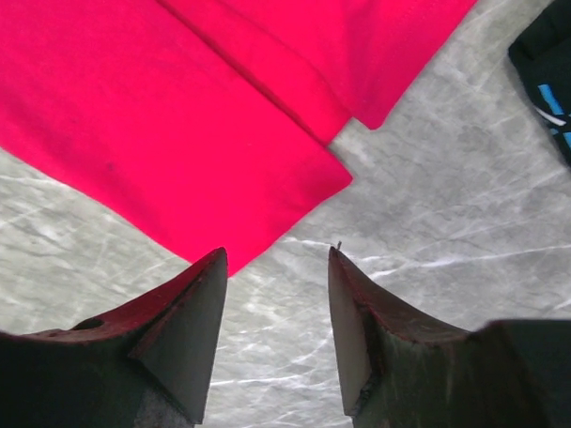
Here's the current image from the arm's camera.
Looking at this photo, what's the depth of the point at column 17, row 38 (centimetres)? 17
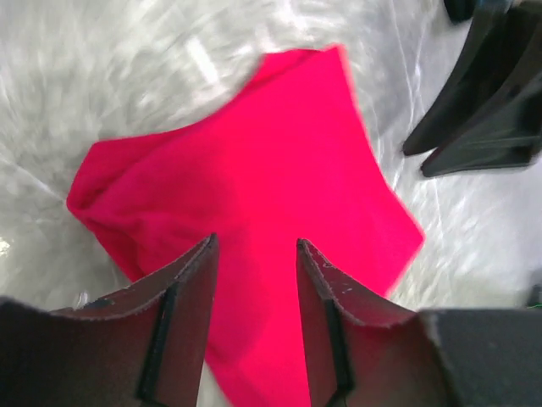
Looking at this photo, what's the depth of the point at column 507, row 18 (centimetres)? 23
